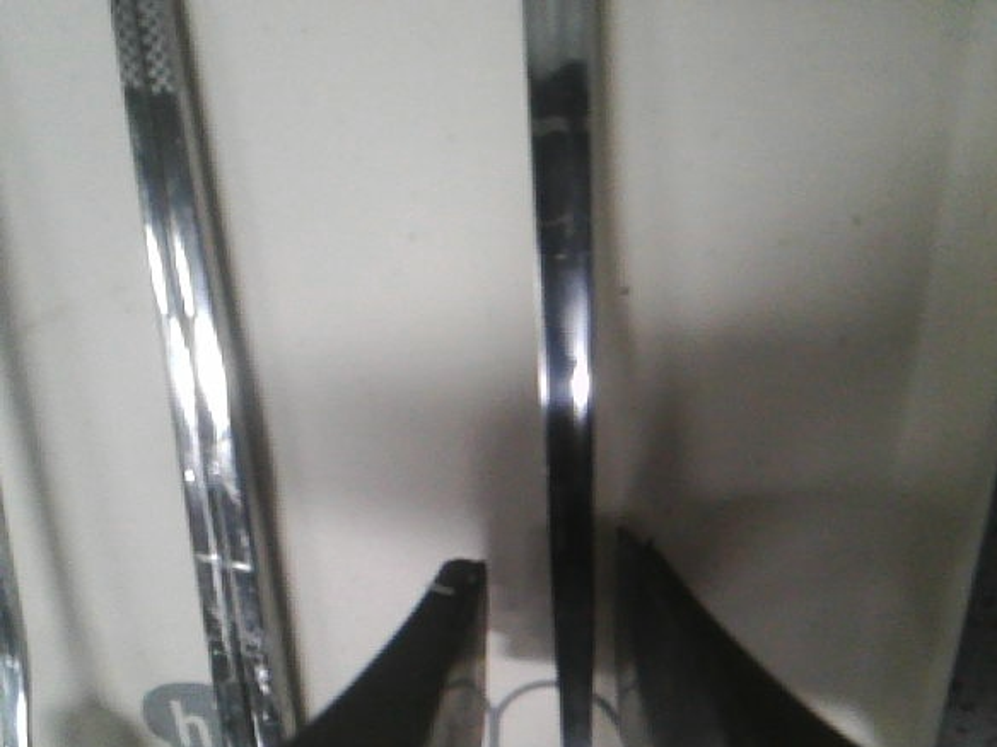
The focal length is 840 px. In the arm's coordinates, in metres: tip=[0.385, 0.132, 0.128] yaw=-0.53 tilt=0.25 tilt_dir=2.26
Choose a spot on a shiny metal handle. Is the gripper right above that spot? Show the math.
Shiny metal handle: at (241, 609)
Spot straight below the gripper: (576, 586)
Gap right in the image ~ -0.058 m
Gap up in the image ~ -0.011 m
Image right, in the arm's axes = (cos(yaw), sin(yaw)) = (cos(-0.53), sin(-0.53)) = (0.863, -0.506)
Image up, in the arm's axes = (-sin(yaw), cos(yaw)) = (0.506, 0.863)
Move = gap right * image right + gap up * image up = -0.058 * (0.863, -0.506) + (-0.011) * (0.506, 0.863) = (-0.056, 0.020) m
Goal = tip + move = (0.385, 0.132) + (-0.056, 0.020) = (0.329, 0.152) m
Length of the move = sqrt((-0.056)**2 + 0.020**2) = 0.059 m
Lined up (within 0.02 m)? 0.059 >= 0.02, so no
